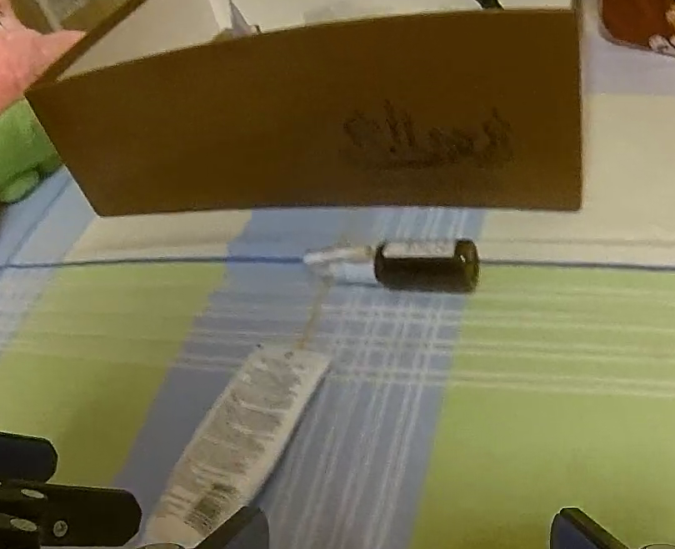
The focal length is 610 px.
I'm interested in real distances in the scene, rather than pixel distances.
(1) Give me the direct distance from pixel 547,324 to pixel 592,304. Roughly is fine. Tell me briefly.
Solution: roughly 1 inch
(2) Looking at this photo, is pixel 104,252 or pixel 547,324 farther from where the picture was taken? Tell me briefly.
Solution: It's pixel 104,252.
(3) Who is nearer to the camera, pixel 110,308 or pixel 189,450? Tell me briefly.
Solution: Looks like pixel 189,450.
